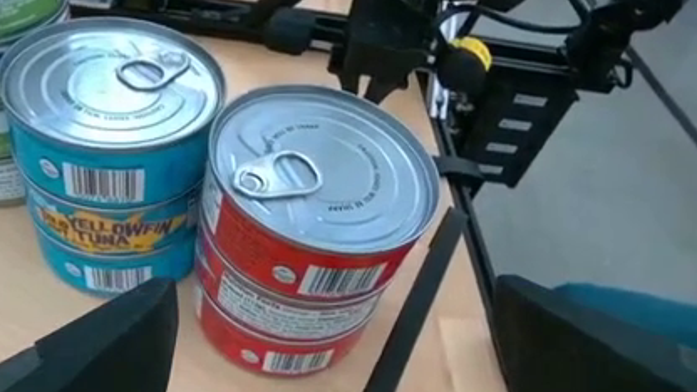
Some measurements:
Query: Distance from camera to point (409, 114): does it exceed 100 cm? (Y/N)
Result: N
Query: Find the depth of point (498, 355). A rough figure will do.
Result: Roughly 45 cm.
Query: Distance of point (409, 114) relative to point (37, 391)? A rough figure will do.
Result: I get 64 cm.
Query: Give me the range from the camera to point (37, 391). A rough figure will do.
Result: Roughly 6 cm.
